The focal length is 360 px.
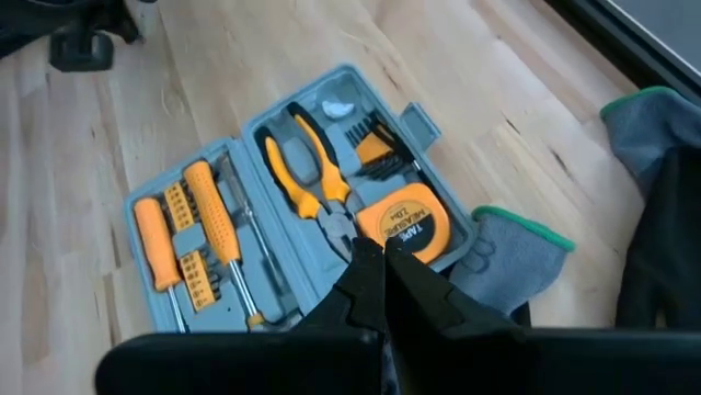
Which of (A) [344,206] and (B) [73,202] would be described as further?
(B) [73,202]

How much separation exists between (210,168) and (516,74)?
0.287 m

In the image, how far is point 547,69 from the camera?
1.003ft

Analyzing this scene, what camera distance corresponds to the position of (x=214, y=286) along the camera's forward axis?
0.939ft

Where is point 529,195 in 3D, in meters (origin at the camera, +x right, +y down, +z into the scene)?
(0.135, -0.002, 0.271)

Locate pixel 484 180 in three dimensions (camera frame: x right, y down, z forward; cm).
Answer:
(10.5, -1.4, 28.3)

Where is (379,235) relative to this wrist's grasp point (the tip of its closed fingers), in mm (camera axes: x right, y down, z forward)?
(9, 8, 149)

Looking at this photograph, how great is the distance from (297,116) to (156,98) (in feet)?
0.646

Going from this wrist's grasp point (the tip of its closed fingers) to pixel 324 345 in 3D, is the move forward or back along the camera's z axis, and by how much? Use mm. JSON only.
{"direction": "back", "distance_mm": 75}

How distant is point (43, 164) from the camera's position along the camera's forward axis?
0.402m

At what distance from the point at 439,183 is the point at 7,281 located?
1.406 ft

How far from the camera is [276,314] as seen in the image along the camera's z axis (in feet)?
0.867

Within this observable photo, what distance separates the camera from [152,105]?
39.7 centimetres

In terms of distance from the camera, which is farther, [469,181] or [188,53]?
[188,53]

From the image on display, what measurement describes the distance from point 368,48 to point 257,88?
0.121m

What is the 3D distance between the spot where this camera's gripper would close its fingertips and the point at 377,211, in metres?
0.156

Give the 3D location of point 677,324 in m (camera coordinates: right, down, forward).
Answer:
(0.193, 0.075, 0.210)

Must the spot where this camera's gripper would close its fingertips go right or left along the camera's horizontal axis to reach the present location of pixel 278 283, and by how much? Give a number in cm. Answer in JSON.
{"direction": "left", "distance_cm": 6.7}

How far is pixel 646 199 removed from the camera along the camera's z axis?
0.806ft

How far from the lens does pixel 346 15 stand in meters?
0.381

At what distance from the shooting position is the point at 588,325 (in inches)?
9.14

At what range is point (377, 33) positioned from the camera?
36.3 cm

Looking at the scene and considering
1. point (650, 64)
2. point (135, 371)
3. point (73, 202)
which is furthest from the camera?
point (73, 202)

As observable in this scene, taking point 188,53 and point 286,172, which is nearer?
point 286,172

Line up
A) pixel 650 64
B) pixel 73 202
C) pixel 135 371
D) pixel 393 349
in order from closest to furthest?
1. pixel 135 371
2. pixel 393 349
3. pixel 650 64
4. pixel 73 202

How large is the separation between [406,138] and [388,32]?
14.3 cm

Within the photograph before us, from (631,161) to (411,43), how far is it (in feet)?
0.698
